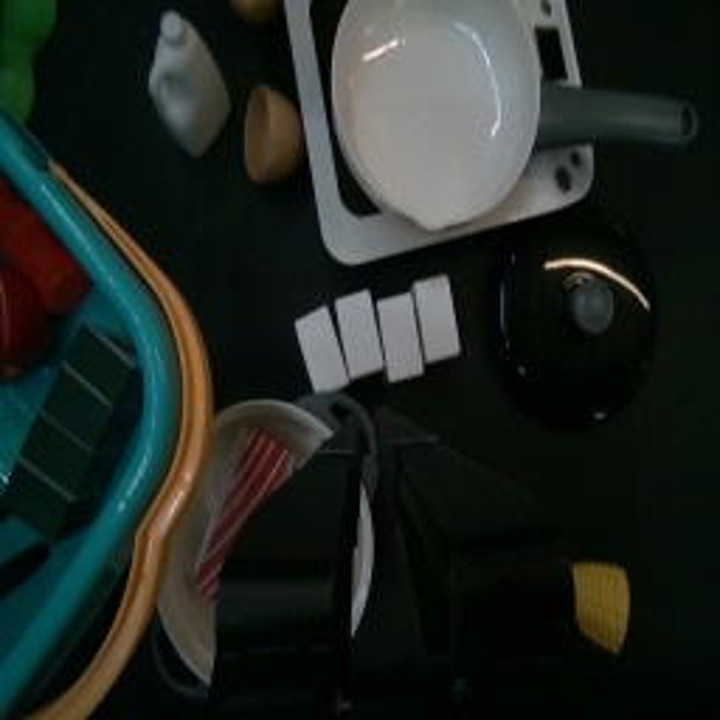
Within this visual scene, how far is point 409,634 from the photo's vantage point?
0.266 meters

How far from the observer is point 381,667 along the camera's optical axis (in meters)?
0.264

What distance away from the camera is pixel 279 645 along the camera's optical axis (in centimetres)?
6.9

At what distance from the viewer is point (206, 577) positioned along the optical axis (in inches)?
9.65

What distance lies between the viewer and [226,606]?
0.070 meters

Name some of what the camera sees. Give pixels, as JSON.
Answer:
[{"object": "grey handle", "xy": [625, 122]}, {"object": "black lid", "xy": [577, 310]}, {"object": "striped cup", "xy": [251, 485]}, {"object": "pot", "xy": [428, 108]}]

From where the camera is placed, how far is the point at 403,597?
267mm

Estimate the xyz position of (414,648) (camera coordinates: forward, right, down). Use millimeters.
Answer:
(266, 32, 130)

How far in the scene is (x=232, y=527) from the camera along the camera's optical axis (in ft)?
0.812

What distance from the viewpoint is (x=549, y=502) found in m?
0.276
